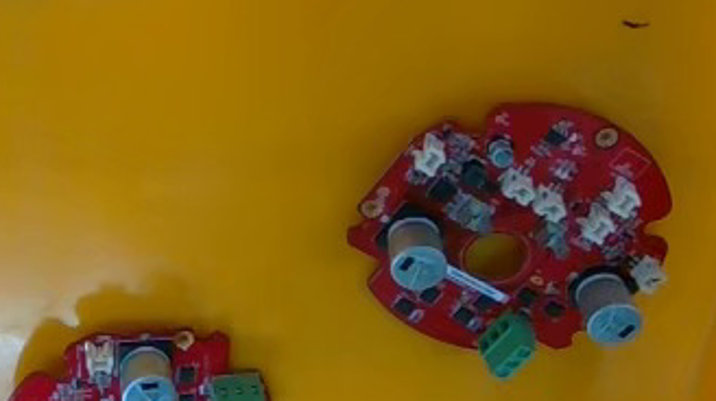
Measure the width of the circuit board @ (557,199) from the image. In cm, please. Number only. 9
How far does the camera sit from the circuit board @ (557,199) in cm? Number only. 25
